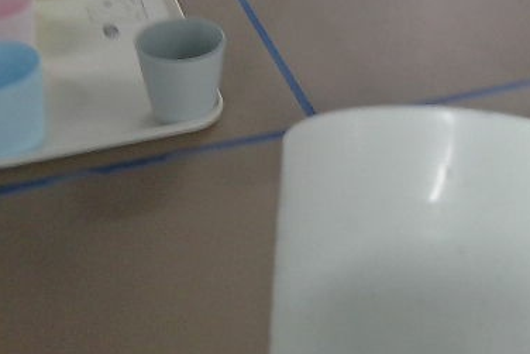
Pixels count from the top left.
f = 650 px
**Could you tell me the width of the cup located at x=181, y=50 (centimetres)?**
6.9 cm

**Need depth of the cup located at x=181, y=50 from the camera. (Unit: centimetres)**
61.4 cm

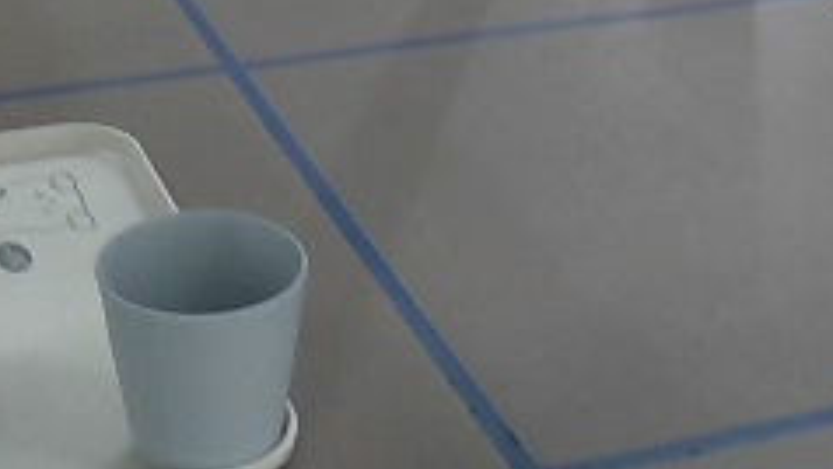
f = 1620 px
**Need depth of the cup located at x=201, y=288 from the camera. (Unit: centimetres)**
62.6 cm

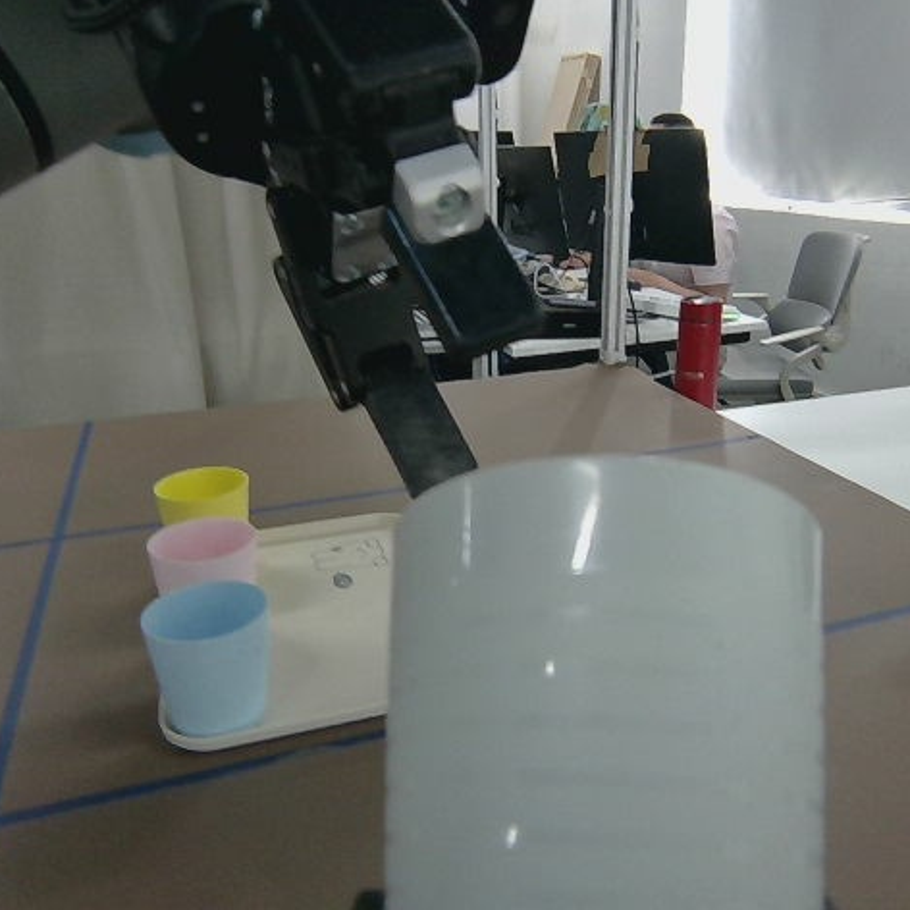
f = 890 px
**Need depth of the cup located at x=230, y=698 from the camera. (Unit: centimetres)**
55.7 cm

